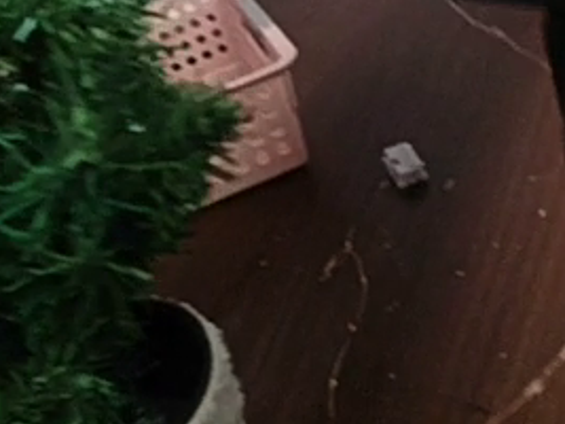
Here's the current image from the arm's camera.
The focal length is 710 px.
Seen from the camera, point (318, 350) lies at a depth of 36 cm.
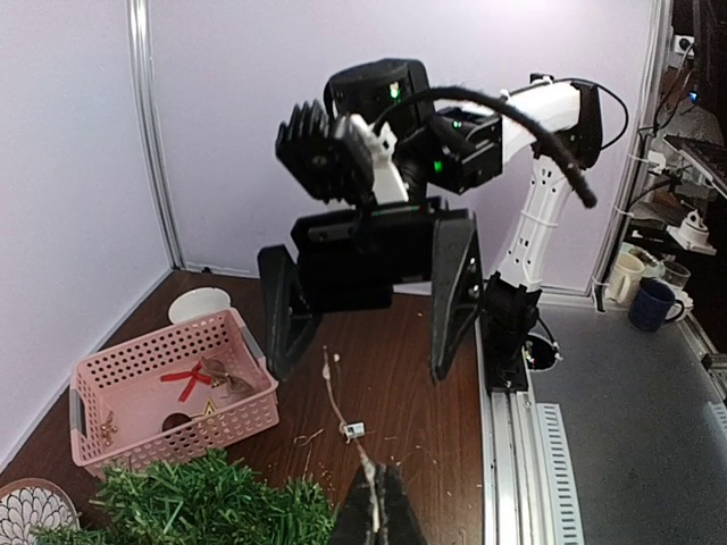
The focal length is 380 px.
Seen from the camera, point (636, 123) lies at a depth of 56 cm.
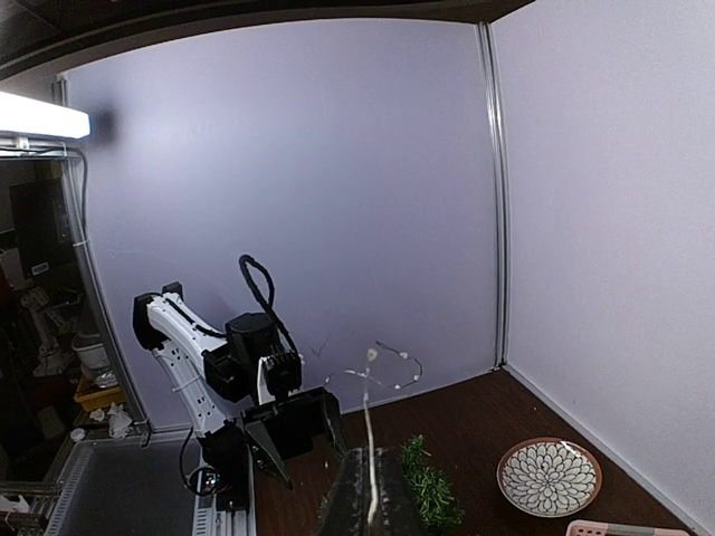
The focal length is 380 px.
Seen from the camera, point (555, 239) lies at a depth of 78 cm.
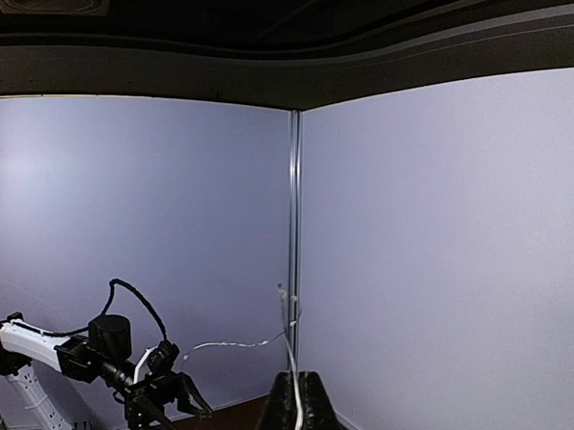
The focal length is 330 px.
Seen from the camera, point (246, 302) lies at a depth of 99 cm.
